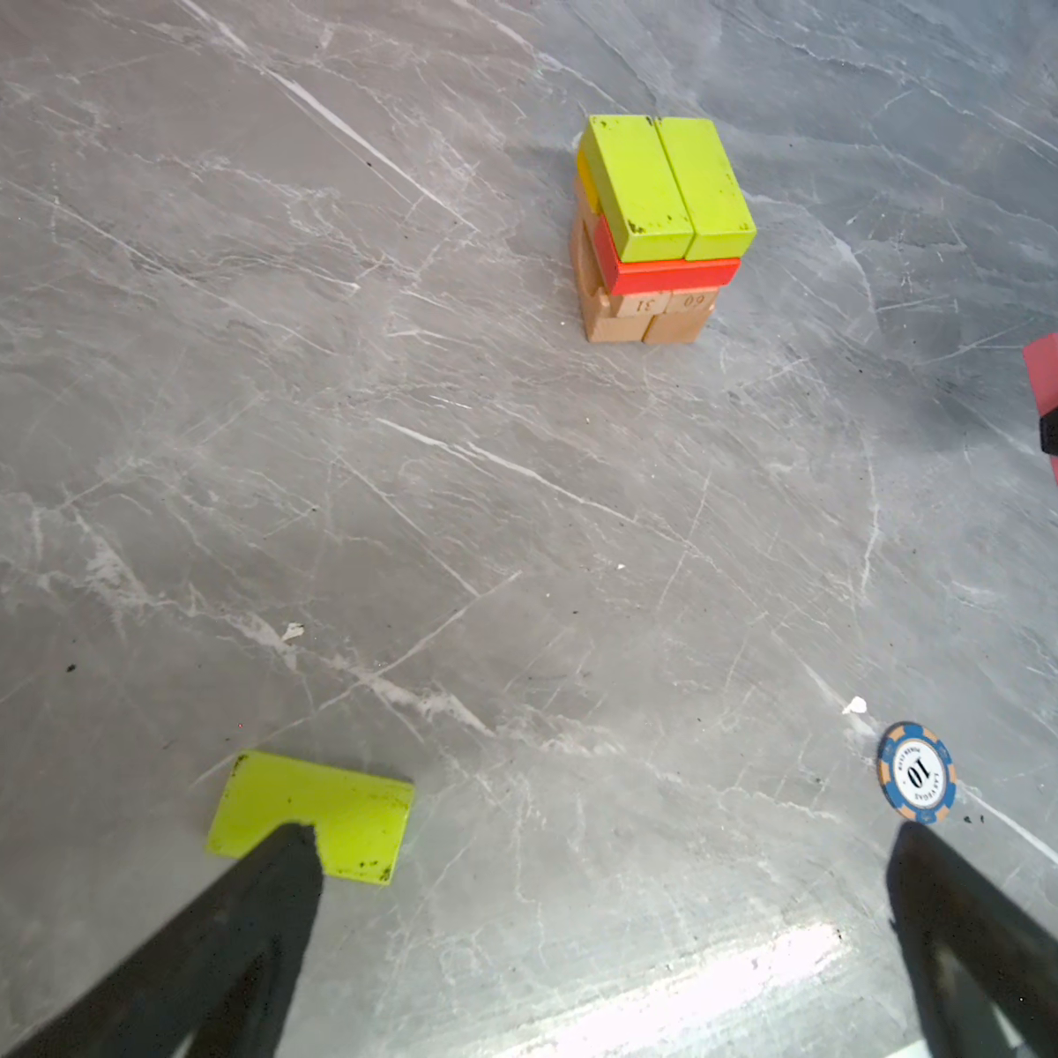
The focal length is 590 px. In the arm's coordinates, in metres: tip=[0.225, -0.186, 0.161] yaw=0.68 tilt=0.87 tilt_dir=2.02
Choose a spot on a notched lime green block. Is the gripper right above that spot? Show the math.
Notched lime green block: at (346, 816)
Where the gripper would land: (496, 806)
Error right in the picture ≈ -0.052 m
Error up in the picture ≈ -0.001 m
Picture right, in the arm's axes = (cos(yaw), sin(yaw)) = (cos(0.68), sin(0.68)) = (0.778, 0.629)
Picture up, in the arm's axes = (-sin(yaw), cos(yaw)) = (-0.629, 0.778)
Move = error right × picture right + error up × picture up = -0.052 × (0.778, 0.629) + (-0.001) × (-0.629, 0.778) = (-0.040, -0.033) m
New position = tip + move = (0.225, -0.186) + (-0.040, -0.033) = (0.185, -0.219) m
Length of the move = √((-0.040)² + (-0.033)²) = 0.052 m
Lined up (within 0.02 m)? 0.052 ≥ 0.02, so no
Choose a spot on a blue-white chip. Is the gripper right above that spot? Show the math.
Blue-white chip: at (917, 774)
Where the gripper would land: (496, 806)
Error right in the picture ≈ 0.191 m
Error up in the picture ≈ 0.009 m
Picture right, in the arm's axes = (cos(yaw), sin(yaw)) = (cos(0.68), sin(0.68)) = (0.778, 0.629)
Picture up, in the arm's axes = (-sin(yaw), cos(yaw)) = (-0.629, 0.778)
Move = error right × picture right + error up × picture up = 0.191 × (0.778, 0.629) + 0.009 × (-0.629, 0.778) = (0.143, 0.127) m
New position = tip + move = (0.225, -0.186) + (0.143, 0.127) = (0.368, -0.059) m
Length of the move = √(0.143² + 0.127²) = 0.191 m
Lined up (within 0.02 m)? 0.191 ≥ 0.02, so no
